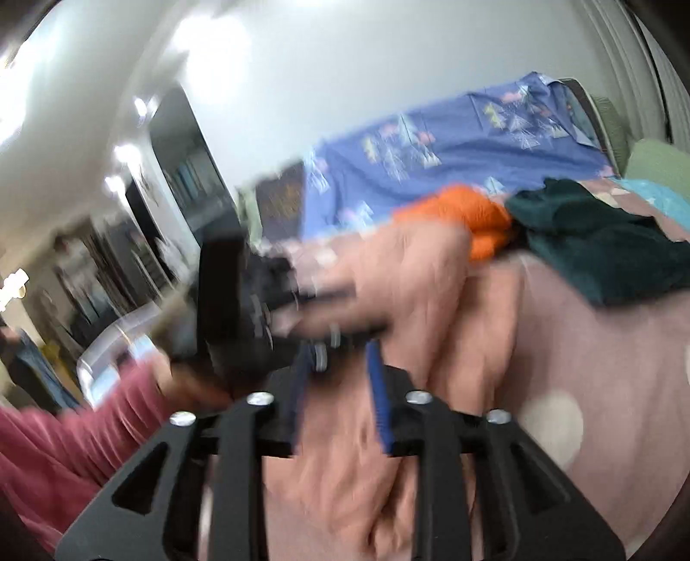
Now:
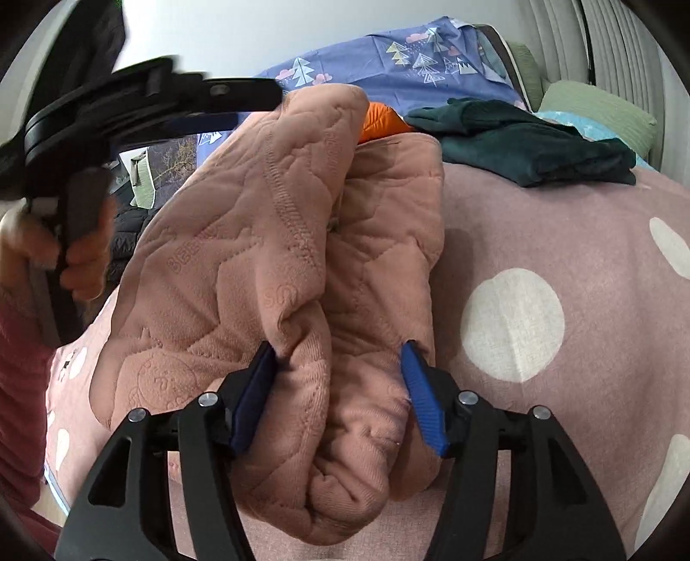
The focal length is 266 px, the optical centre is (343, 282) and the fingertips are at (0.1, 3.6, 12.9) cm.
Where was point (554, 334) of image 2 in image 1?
[570, 452]
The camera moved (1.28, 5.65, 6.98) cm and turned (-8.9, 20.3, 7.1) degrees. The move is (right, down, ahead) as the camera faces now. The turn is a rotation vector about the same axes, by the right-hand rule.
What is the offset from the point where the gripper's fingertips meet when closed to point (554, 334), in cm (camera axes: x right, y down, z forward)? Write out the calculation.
Same point in image 1: (570, 452)
Lens distortion: too large to triangulate
Depth by eye ≈ 11.2 cm
Right of the camera ≈ 11.9 cm
Down from the camera ≈ 2.9 cm
From the fingertips = (right, down, depth) - fingertips = (11.9, 2.9, 11.2) - (0.1, 3.6, 12.9) = (11.8, -0.7, -1.7) cm
Between the fingers? no
